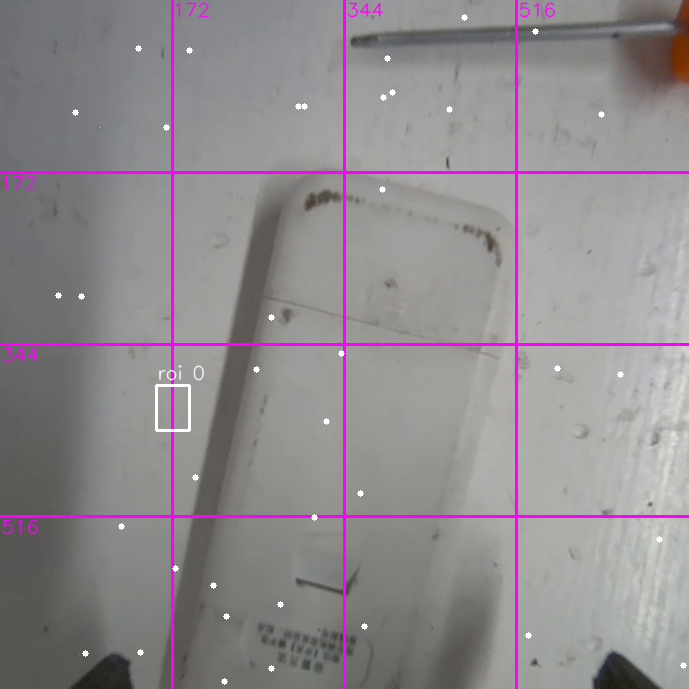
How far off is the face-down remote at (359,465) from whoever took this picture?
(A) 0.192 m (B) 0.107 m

B

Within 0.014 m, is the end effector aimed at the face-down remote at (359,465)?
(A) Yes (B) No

B

